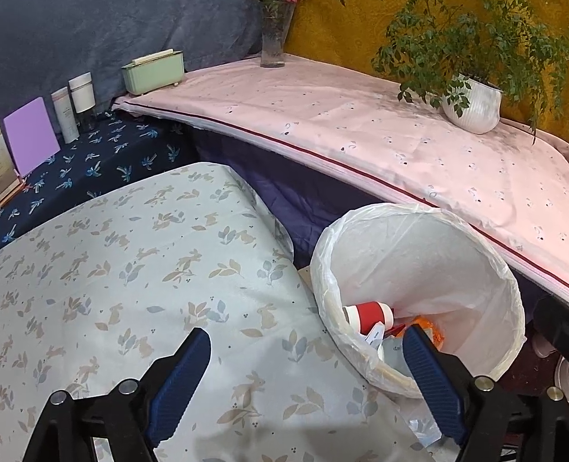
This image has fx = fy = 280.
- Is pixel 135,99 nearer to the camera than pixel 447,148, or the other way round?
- Pixel 447,148
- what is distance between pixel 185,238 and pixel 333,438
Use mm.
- Approx. 259 millimetres
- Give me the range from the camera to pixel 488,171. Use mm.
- Approx. 403 millimetres
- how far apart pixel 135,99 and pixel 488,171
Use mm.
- Approx. 925 millimetres
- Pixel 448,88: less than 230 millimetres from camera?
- No
